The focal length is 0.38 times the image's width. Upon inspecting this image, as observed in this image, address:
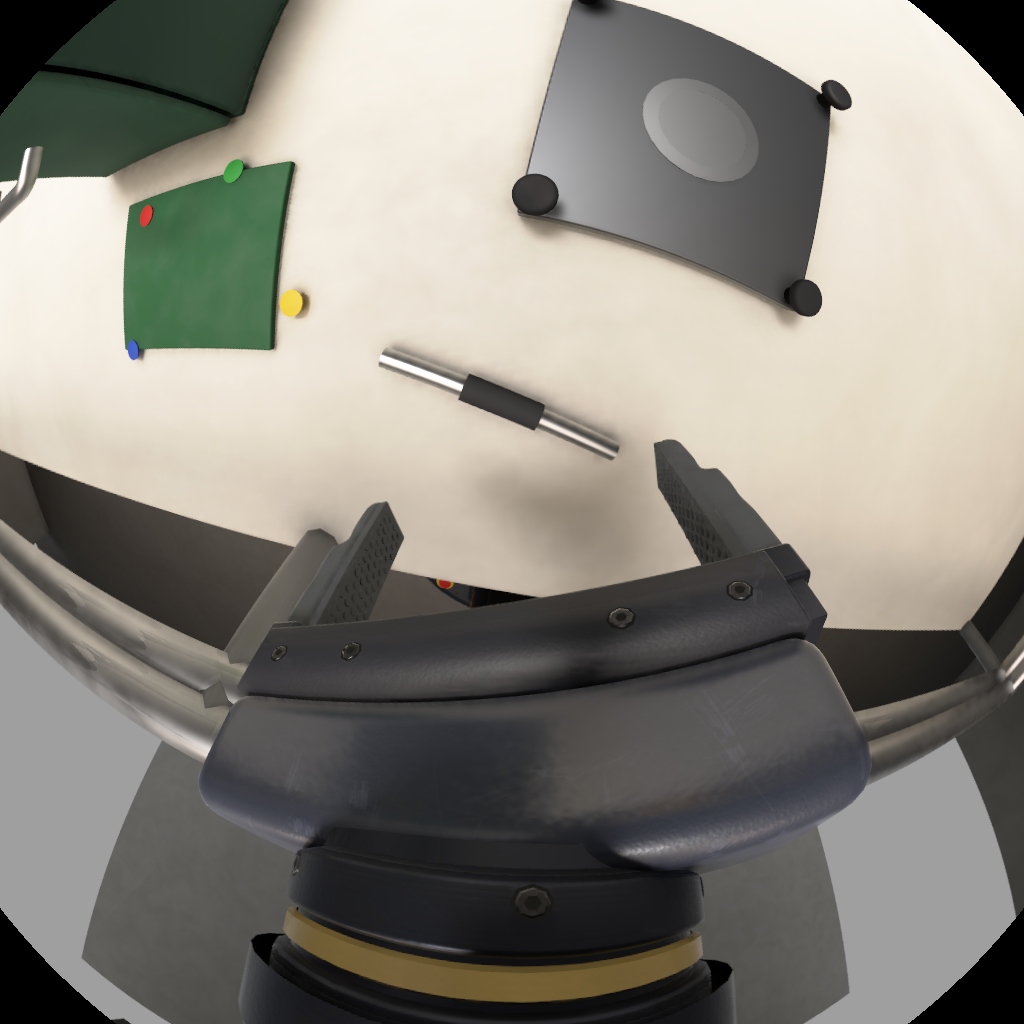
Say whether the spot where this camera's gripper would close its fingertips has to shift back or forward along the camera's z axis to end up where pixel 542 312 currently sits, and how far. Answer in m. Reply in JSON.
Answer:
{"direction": "forward", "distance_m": 0.094}

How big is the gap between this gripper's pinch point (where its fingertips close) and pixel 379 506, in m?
0.059

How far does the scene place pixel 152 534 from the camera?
4.504ft

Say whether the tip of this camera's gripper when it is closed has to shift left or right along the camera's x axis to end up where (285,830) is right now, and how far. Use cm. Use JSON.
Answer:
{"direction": "left", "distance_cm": 3.7}

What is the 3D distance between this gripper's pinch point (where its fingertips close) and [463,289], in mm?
176

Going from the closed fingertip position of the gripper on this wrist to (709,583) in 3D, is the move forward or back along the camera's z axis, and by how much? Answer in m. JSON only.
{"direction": "back", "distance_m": 0.096}

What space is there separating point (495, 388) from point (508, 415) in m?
0.022

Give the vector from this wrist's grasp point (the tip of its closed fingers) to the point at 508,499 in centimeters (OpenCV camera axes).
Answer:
(-0.6, -0.3, 17.5)

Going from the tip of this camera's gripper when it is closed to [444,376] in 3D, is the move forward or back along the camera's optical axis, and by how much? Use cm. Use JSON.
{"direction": "forward", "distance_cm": 10.7}

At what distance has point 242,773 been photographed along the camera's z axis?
0.146ft

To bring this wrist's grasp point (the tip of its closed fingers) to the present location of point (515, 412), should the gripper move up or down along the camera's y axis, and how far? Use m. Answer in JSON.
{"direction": "up", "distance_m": 0.063}

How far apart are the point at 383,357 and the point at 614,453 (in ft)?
0.608

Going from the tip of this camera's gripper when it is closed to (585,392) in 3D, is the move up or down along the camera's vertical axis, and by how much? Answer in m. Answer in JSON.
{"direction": "up", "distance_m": 0.082}

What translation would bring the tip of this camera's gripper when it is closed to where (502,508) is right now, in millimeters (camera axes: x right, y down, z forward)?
(-11, 5, 180)

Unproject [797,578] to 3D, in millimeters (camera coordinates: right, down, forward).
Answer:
(61, 14, 67)

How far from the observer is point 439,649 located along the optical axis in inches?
2.51

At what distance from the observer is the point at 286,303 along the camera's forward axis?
23.5 centimetres

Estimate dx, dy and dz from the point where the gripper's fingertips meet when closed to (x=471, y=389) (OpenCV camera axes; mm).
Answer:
(-32, -78, 108)

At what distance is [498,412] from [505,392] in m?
0.015

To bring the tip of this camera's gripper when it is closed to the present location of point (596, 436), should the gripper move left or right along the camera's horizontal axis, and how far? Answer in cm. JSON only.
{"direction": "right", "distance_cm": 6.0}
